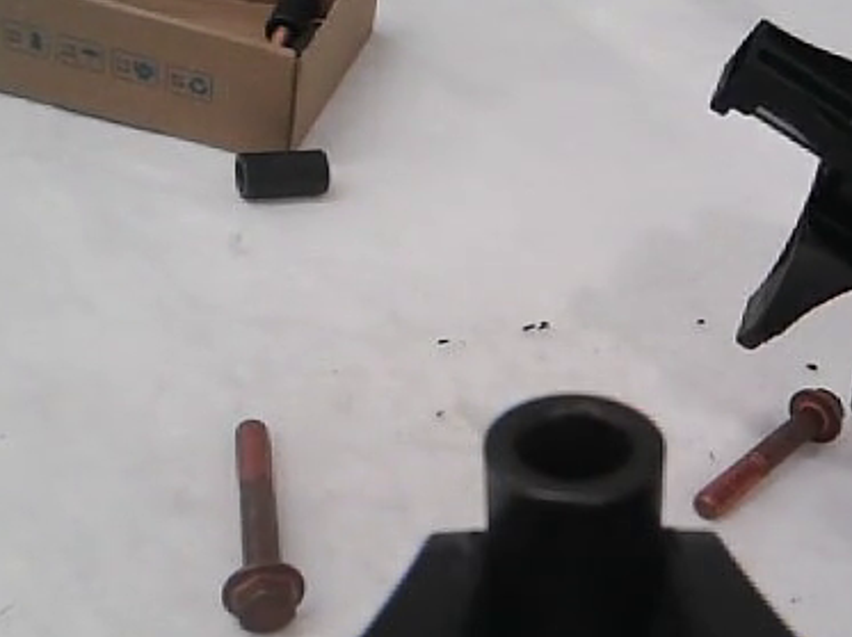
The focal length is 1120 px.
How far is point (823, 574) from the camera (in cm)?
33.3
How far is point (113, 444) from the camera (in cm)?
31.6
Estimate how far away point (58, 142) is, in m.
0.425
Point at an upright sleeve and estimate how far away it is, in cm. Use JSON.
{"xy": [576, 494], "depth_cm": 10.2}
